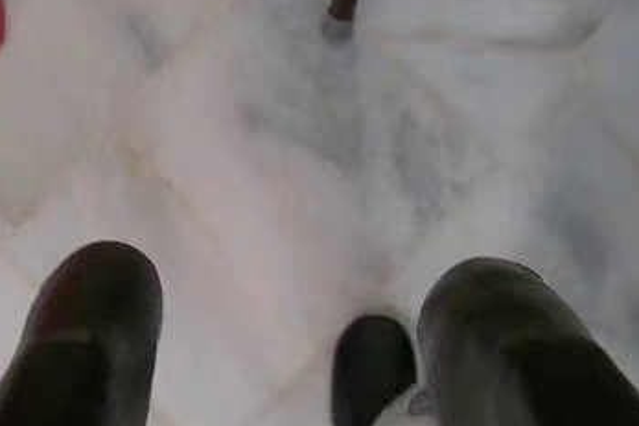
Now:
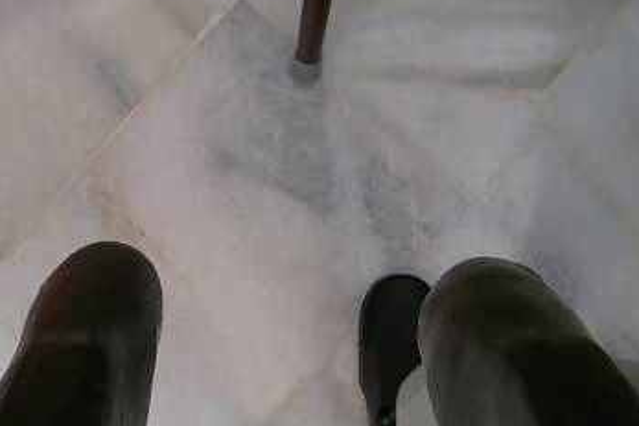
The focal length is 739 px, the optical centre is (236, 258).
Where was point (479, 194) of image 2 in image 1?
[510, 155]
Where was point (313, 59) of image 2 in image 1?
[347, 16]
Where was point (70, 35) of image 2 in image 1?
out of view
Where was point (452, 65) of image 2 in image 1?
[484, 25]
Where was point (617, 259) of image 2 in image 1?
out of view
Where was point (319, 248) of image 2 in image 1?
[348, 207]
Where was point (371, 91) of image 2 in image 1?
[402, 50]
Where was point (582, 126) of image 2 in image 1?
[614, 88]
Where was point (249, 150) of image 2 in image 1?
[279, 108]
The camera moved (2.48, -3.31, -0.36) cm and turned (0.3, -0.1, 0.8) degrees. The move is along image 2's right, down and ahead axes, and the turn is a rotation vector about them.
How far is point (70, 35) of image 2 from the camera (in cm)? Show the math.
Match in image 1: out of view, so can't triangulate
Depth ≈ 65.5 cm
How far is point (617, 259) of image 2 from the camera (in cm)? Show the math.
Match in image 1: out of view, so can't triangulate
Depth ≈ 61.7 cm
